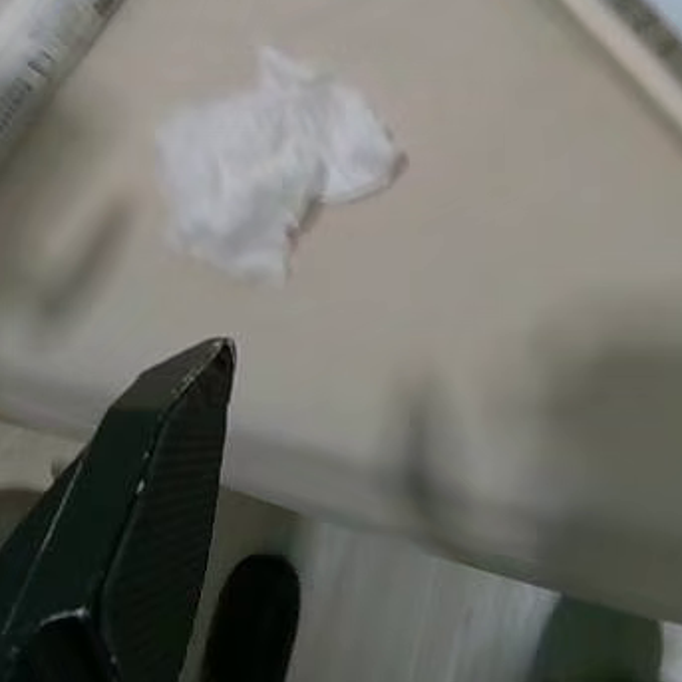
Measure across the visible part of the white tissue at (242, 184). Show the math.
Physical size ~ 8.3 cm
Opposite edges: (178, 245), (347, 86)
Size in pixels = sqrt((347 - 178)**2 + (245 - 86)**2) = 232 px
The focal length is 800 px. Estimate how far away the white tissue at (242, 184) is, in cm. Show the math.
Depth = focal length * physical size / size in pixels = 800 * 8.3 / 232 = 28.6 cm
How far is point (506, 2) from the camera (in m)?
0.299
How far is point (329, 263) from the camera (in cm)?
27.0
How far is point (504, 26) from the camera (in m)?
0.295
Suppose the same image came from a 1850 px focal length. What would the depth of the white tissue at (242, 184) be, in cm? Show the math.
Depth = focal length * physical size / size in pixels = 1850 * 8.3 / 232 = 66.2 cm
